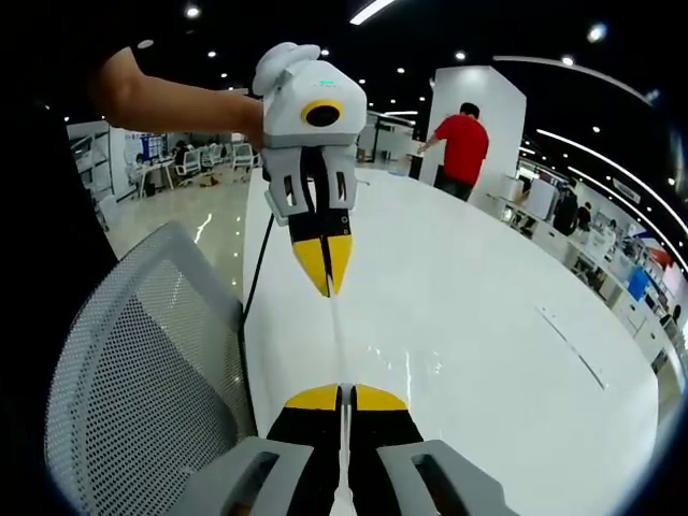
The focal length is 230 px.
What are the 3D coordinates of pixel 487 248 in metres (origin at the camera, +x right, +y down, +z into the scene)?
(0.462, -0.089, 0.630)

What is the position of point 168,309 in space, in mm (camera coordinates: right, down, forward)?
(-196, 37, 195)

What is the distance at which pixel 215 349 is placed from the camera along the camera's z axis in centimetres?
23.4

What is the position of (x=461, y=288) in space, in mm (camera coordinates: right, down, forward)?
(237, 25, 419)

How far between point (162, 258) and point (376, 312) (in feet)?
1.009

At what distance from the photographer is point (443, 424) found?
7.69 inches

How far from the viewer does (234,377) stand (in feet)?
0.744

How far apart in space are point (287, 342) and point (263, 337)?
0.033 meters

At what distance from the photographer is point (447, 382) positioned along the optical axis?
0.795 ft

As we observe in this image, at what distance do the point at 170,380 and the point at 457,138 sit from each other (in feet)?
7.610

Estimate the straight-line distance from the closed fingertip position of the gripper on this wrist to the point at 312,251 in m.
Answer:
0.095

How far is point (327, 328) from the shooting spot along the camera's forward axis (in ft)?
0.990

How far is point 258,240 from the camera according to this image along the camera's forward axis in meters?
0.488

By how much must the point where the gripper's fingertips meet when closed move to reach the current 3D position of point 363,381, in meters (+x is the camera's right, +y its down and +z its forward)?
(0.010, 0.065, 0.113)

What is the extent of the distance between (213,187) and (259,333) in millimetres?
4845

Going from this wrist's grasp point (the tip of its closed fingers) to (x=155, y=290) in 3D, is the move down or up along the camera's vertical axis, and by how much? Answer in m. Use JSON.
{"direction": "up", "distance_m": 0.039}

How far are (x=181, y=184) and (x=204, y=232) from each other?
294.4cm

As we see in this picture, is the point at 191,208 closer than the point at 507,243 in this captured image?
No

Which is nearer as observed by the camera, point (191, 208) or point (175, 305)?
point (175, 305)

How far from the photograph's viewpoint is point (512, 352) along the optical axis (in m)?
0.283

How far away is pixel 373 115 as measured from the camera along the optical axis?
5084mm

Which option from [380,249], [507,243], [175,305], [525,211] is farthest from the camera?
[525,211]

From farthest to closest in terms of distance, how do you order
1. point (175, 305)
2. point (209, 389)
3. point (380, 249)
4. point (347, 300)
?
1. point (380, 249)
2. point (347, 300)
3. point (175, 305)
4. point (209, 389)

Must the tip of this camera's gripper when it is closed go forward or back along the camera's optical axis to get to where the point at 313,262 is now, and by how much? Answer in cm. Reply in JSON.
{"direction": "forward", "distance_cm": 4.8}

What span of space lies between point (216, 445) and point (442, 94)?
3674mm

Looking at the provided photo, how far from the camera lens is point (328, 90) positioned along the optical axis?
0.115 meters

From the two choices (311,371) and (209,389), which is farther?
(311,371)
